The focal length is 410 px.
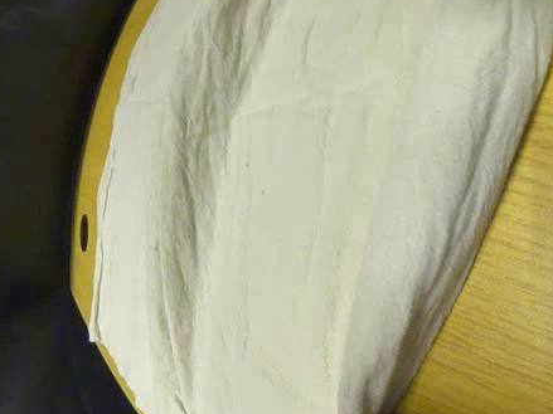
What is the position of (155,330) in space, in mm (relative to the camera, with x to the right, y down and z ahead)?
(-80, 85, 239)

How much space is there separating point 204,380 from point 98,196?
0.319 m

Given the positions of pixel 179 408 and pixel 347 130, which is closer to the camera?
pixel 347 130

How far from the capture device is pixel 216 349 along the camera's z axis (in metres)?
0.197

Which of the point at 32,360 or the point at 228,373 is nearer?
the point at 228,373

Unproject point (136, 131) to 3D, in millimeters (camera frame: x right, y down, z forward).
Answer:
(-132, -81, 355)

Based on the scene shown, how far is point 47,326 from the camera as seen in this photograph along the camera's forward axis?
1.985 ft

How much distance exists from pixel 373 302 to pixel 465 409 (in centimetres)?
4.7

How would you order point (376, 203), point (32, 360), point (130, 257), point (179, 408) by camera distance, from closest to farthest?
point (376, 203)
point (179, 408)
point (130, 257)
point (32, 360)

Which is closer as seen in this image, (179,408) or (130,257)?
(179,408)

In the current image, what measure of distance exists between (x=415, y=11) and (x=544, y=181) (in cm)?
8.2

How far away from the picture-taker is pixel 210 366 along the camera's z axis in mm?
201

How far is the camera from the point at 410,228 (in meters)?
0.107

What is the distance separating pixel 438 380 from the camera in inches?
4.03

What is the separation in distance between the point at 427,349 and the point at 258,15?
0.196 m

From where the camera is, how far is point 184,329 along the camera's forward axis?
8.69 inches

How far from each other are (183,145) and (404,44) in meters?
0.133

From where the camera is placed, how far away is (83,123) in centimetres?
66.1

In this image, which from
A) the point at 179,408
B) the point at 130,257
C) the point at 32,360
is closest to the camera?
the point at 179,408

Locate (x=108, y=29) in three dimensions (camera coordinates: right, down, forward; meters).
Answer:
(-0.335, -0.384, 0.650)

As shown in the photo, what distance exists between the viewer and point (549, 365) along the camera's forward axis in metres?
0.077

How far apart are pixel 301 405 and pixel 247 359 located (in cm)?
3.9

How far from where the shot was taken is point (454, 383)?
0.098 m
